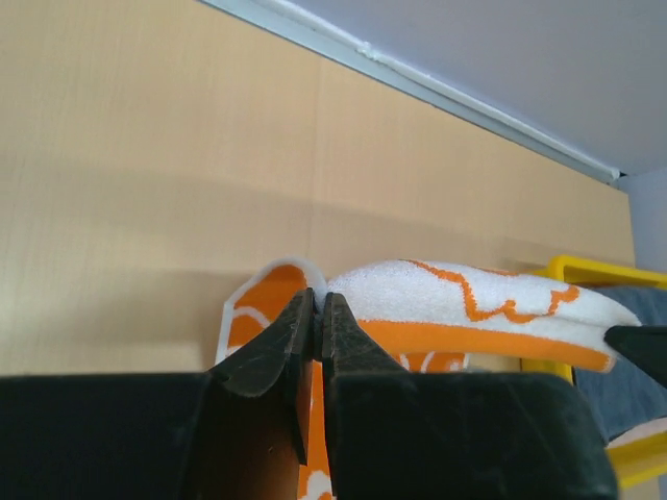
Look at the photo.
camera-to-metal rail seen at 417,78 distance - 468 millimetres
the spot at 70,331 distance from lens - 250 millimetres
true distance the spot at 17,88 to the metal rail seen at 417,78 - 376 millimetres
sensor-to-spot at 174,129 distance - 310 millimetres
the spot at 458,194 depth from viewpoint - 469 millimetres
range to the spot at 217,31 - 343 millimetres
